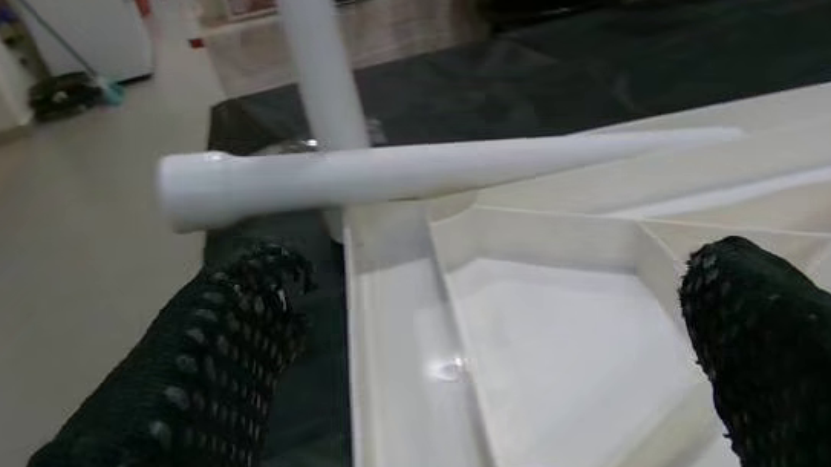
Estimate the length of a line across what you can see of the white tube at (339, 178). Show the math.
True span ≈ 30.8 cm
Edges: (161, 195), (667, 149)
Span in the image = √((667 - 161)² + (195 - 149)²) = 508 px
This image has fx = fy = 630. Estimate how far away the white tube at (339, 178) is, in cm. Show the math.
Distance = focal length · true span / span in the image = 630 · 30.8 / 508 = 38.2 cm
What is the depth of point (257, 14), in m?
1.18
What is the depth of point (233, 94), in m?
1.19
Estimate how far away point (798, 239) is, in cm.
29.6
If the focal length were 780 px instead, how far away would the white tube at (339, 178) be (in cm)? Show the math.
Distance = focal length · true span / span in the image = 780 · 30.8 / 508 = 47.3 cm
